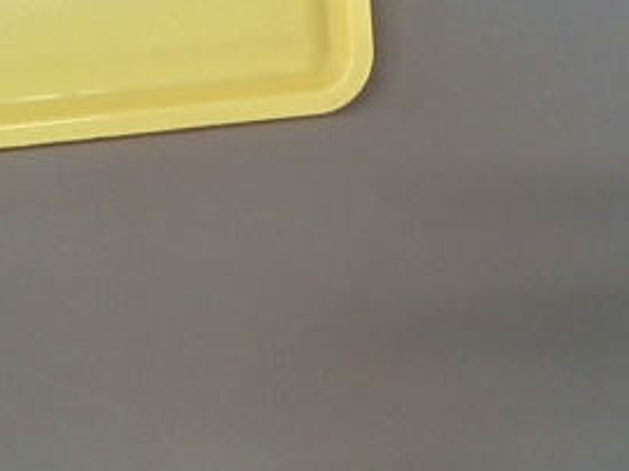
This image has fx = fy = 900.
(1) Quick one: depth of the point at <342, 423> (inches)?
Solution: 26.0
(2) Say the depth of the point at <444, 75>. I need it in inches.
Solution: 23.3
(3) Please report the distance between the lens and the point at <572, 402>. I need it in inches.
Solution: 26.4
(4) Guess how far the point at <277, 460> is from the lens. I need it in inches.
Solution: 26.2
